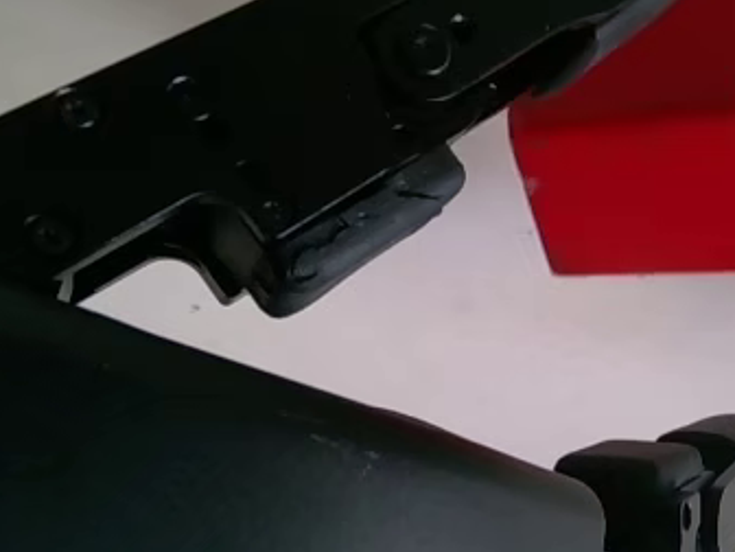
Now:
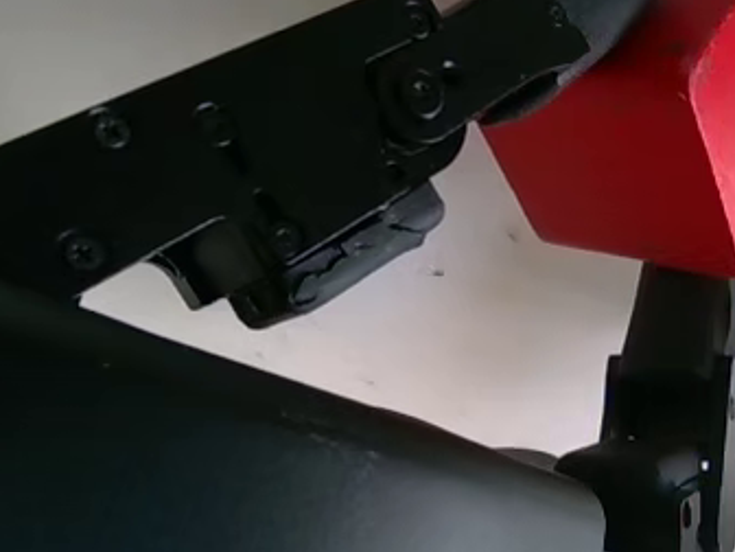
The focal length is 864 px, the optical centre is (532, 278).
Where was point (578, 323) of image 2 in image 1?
out of view
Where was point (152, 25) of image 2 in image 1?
out of view
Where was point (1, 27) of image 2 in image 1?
out of view
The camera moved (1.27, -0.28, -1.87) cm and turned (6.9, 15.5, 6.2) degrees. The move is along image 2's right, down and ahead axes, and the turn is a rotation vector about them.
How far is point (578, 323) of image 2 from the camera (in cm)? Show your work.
Match in image 1: out of view, so can't triangulate
Depth by eye ≈ 23.6 cm
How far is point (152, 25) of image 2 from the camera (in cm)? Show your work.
Match in image 1: out of view, so can't triangulate
Depth by eye ≈ 16.5 cm
